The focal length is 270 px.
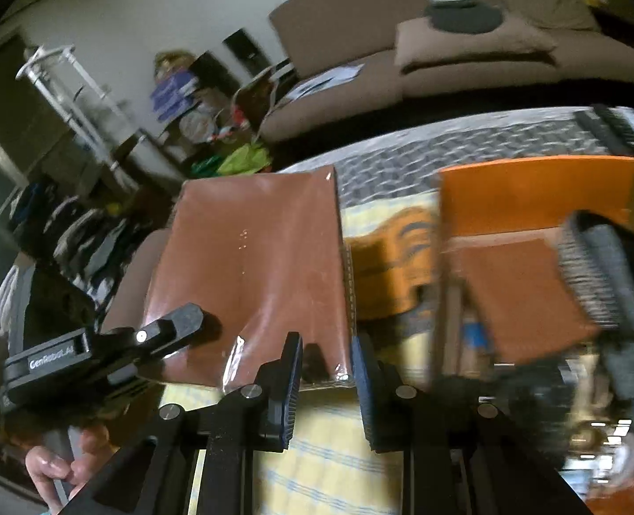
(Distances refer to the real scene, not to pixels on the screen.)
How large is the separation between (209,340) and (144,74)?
6.857ft

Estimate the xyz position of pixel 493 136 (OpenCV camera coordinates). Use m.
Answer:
(0.286, -0.203, 0.346)

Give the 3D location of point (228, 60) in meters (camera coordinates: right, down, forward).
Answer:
(-0.585, -1.290, 1.376)

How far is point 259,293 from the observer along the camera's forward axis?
0.157 meters

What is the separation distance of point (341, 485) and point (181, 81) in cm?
195.4

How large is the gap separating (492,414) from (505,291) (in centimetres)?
14.1

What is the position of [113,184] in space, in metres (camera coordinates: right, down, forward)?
(-0.856, -0.317, 0.884)

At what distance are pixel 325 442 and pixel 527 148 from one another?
1.544 ft

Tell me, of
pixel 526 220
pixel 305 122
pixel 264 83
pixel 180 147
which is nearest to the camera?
pixel 526 220

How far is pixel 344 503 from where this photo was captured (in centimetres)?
17.0

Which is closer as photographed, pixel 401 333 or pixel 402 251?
pixel 401 333

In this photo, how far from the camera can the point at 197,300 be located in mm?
151

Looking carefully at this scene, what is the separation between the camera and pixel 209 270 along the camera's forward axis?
162mm

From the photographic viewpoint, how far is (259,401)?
0.235 ft

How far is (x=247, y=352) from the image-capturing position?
13.9 cm

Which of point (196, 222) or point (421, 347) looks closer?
point (196, 222)

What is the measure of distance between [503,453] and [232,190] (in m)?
0.206

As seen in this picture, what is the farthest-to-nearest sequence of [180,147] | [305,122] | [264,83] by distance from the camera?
1. [180,147]
2. [264,83]
3. [305,122]

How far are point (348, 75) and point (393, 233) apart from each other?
0.904 meters

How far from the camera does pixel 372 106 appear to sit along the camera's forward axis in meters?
0.834

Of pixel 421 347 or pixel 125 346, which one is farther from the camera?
pixel 421 347

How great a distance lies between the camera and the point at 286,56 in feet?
4.451

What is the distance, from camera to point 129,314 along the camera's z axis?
2.312 feet
